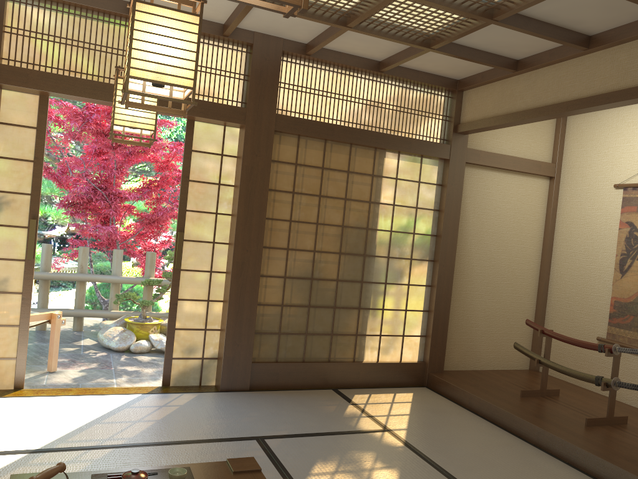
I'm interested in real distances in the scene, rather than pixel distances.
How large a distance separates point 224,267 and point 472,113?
8.91ft

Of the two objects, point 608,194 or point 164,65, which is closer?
point 164,65

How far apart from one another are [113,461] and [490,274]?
4.02 meters

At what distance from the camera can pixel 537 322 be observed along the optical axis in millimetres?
5947

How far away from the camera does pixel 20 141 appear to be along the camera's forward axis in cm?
412

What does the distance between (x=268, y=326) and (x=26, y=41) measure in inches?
114

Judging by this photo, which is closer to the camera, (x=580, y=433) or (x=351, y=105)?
(x=580, y=433)

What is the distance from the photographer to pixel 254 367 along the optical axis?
4.76 meters

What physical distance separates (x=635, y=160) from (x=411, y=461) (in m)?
3.53

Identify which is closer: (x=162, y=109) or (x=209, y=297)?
(x=162, y=109)

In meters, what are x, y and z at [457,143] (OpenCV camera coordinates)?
(1.35, -0.94, 5.38)

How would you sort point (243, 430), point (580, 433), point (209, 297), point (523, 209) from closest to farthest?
1. point (243, 430)
2. point (580, 433)
3. point (209, 297)
4. point (523, 209)

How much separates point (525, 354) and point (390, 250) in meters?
1.55

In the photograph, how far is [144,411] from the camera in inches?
156

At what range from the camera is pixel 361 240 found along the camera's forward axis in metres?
5.14

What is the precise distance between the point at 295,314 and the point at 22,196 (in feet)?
7.81

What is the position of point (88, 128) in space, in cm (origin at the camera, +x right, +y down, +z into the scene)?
(-268, -130, 644)

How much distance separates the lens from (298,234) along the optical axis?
16.1 feet

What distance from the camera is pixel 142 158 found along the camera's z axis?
8272mm

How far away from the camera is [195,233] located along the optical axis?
15.3ft

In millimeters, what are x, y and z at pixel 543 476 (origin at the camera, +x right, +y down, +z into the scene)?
(1440, 1516, 3542)

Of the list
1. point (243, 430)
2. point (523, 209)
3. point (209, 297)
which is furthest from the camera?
point (523, 209)

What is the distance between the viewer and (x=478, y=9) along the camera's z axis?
11.7 ft
